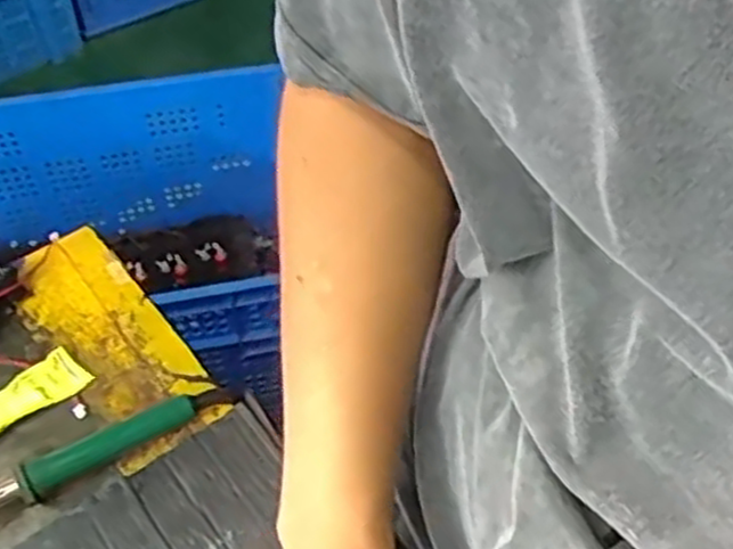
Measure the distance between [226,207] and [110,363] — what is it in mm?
614

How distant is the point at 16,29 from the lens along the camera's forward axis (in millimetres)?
1992

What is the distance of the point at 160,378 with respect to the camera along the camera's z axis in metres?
0.658

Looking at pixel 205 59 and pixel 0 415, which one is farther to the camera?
pixel 205 59

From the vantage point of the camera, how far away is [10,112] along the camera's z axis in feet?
3.606

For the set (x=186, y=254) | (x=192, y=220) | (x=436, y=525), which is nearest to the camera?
(x=436, y=525)

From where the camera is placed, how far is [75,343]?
0.682 metres

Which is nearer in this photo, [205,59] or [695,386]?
[695,386]

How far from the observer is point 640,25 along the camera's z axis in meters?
0.211

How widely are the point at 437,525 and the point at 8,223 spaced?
982 millimetres

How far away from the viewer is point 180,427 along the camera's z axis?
0.621 metres

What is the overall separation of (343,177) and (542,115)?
0.397 ft

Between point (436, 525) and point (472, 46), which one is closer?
point (472, 46)

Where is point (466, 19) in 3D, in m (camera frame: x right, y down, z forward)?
(0.033, -0.083, 0.278)

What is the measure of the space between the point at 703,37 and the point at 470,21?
0.314 feet

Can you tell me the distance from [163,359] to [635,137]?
0.507 m

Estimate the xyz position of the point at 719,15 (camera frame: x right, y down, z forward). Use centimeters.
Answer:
(7.9, -5.8, 19.1)

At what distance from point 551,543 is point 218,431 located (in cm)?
35.4

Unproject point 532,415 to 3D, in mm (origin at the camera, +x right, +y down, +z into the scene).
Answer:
(62, 52, 316)

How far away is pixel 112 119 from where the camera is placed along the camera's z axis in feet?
3.691

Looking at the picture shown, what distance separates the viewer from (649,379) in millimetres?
281

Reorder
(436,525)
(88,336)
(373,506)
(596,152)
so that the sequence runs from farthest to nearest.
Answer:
(88,336), (436,525), (373,506), (596,152)

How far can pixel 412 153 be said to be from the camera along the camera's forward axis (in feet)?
1.243
